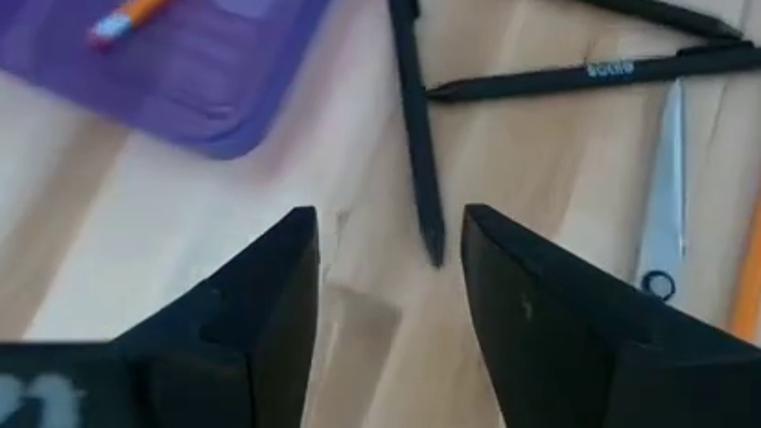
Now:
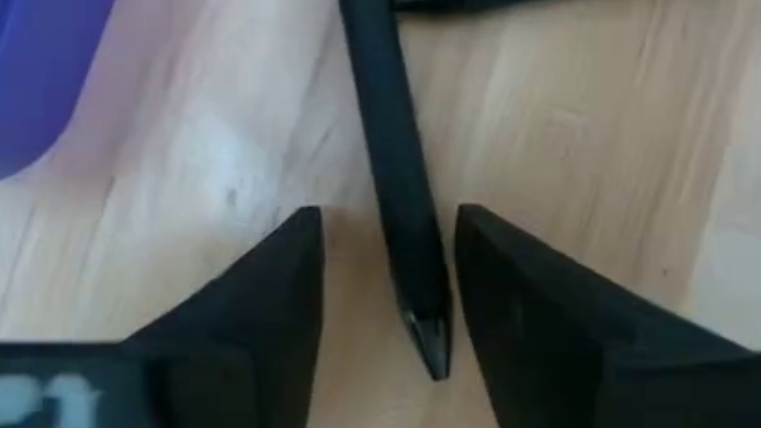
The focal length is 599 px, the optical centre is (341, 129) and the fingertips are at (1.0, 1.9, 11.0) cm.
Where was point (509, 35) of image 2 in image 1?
[480, 114]
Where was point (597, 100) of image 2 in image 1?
[519, 148]
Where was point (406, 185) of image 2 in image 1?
[427, 178]
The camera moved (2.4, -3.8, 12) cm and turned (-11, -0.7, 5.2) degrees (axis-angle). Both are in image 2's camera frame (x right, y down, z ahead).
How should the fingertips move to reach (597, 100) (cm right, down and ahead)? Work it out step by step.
In image 1: (519, 148)
Lens distortion: small
With the camera's turn undone = (519, 148) rotated by (11, 0.7, -5.2) degrees = (525, 15)
Shift in y = 15 - 100 = -85 px
Pixels from centre = 15 - 129 = -114 px
Depth = (focal length * move down - pixels from centre * move ahead) / shift = (599 * (-3.8) - (-114) * 12) / (-85) = (-2276.2 - (-1368)) / (-85) = -908.2 / (-85) = 10.7 cm
Right of the camera = (x - centre x) * depth / focal length = (597 - 341) * 10.7 / 599 = 4.6 cm
Down from the camera = (y - centre y) * depth / focal length = (100 - 129) * 10.7 / 599 = -0.5 cm
Offset = (right, down, depth) - fingertips = (4.6, -0.5, 10.7) - (1.0, 1.9, 11.0) = (3.6, -2.4, -0.3) cm
Is that point where the fingertips would close? no
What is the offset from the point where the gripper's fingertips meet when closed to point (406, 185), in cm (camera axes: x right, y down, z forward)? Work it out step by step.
In image 1: (427, 178)
Lens distortion: small
With the camera's turn undone = (427, 178) rotated by (11, 0.7, -5.2) degrees = (434, 54)
Shift in y = 54 - 185 = -131 px
Pixels from centre = 54 - 129 = -75 px
Depth = (focal length * move down - pixels from centre * move ahead) / shift = (599 * (-3.8) - (-75) * 12) / (-131) = (-2276.2 - (-900)) / (-131) = -1376.2 / (-131) = 10.5 cm
Right of the camera = (x - centre x) * depth / focal length = (406 - 341) * 10.5 / 599 = 1.1 cm
Down from the camera = (y - centre y) * depth / focal length = (185 - 129) * 10.5 / 599 = 1.0 cm
Offset = (right, down, depth) - fingertips = (1.1, 1.0, 10.5) - (1.0, 1.9, 11.0) = (0.1, -0.9, -0.5) cm
Is that point where the fingertips would close? maybe
